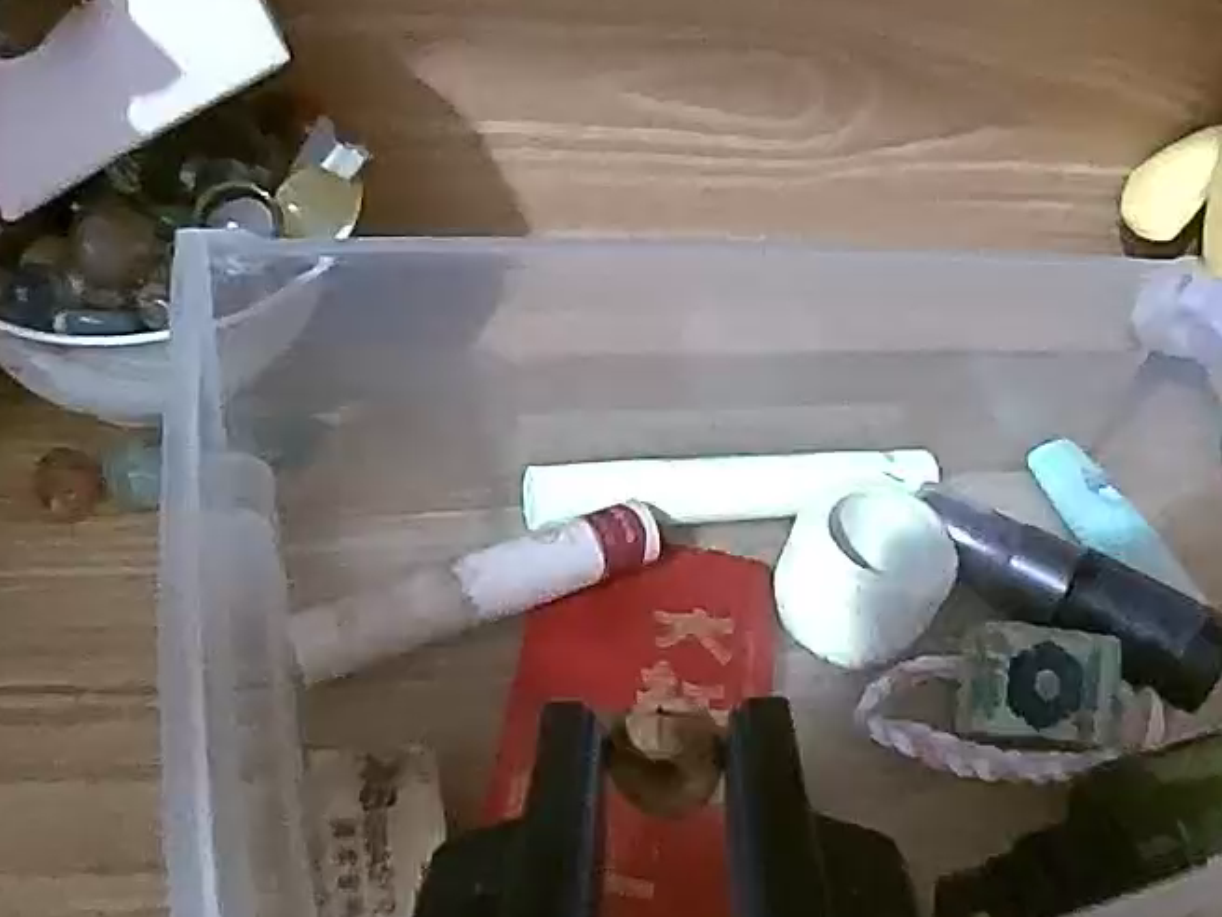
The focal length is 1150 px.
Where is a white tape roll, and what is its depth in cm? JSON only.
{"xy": [861, 576], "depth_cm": 24.4}
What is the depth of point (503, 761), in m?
0.210
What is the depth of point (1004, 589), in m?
0.267
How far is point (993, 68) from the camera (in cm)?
35.3
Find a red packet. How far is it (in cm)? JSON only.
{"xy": [675, 636], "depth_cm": 24.6}
